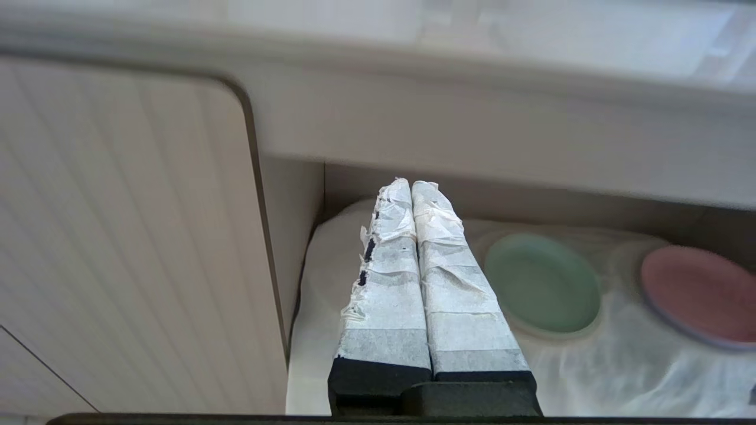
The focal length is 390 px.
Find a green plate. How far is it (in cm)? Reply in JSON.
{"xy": [539, 273], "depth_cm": 67.9}
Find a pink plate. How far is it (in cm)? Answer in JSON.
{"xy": [699, 288], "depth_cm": 67.0}
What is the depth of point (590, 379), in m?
0.585
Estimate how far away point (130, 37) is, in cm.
25.7
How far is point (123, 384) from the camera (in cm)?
61.0
